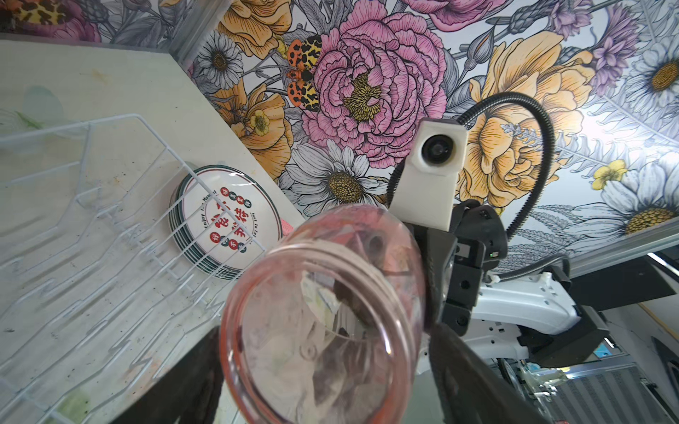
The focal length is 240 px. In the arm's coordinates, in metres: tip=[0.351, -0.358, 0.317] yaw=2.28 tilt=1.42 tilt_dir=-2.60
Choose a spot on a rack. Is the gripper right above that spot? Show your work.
Rack: at (110, 205)
Going straight down, the gripper lands: below the image
Error right in the image: about -0.117 m
Error up in the image: about 0.211 m
Image right, in the arm's axes = (cos(yaw), sin(yaw)) = (cos(2.28), sin(2.28)) = (-0.651, 0.759)
Image up, in the arm's axes = (-sin(yaw), cos(yaw)) = (-0.759, -0.651)
Move = error right * image right + error up * image up = -0.117 * (-0.651, 0.759) + 0.211 * (-0.759, -0.651) = (-0.084, -0.226) m
Goal = tip + move = (0.351, -0.358) + (-0.084, -0.226) = (0.267, -0.584) m
Distance to move = sqrt((-0.084)^2 + (-0.226)^2) = 0.241 m
Lined up (within 0.02 m)? 0.241 >= 0.02, so no
